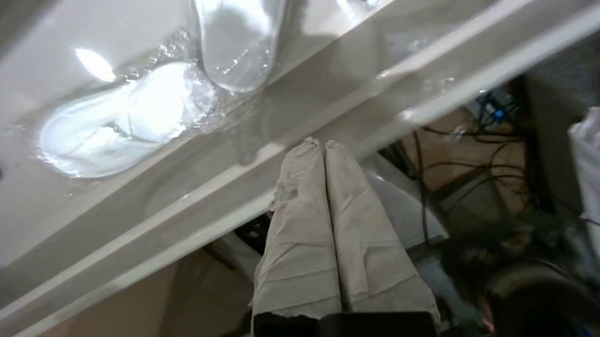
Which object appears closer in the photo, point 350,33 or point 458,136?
point 350,33

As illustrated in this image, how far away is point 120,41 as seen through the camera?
39.2 centimetres

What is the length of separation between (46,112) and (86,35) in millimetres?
114

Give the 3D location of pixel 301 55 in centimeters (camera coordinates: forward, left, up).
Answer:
(42.9, -0.1, 14.4)

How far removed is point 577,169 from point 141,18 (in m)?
0.85

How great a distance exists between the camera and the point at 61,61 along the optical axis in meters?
0.40

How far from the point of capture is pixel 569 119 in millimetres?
704

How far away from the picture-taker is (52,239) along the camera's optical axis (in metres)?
0.58

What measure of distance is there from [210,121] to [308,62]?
155 mm

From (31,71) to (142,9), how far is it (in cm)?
17.1

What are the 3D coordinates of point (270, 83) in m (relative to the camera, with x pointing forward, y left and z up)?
(0.443, 0.040, 0.112)

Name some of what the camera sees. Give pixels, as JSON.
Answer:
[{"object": "slippers", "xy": [114, 123]}]

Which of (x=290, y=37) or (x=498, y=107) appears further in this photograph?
(x=498, y=107)

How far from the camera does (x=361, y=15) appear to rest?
0.40m

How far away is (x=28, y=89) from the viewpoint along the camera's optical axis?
41.8cm

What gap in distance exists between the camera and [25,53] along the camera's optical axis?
395 millimetres

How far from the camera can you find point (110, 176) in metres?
0.50
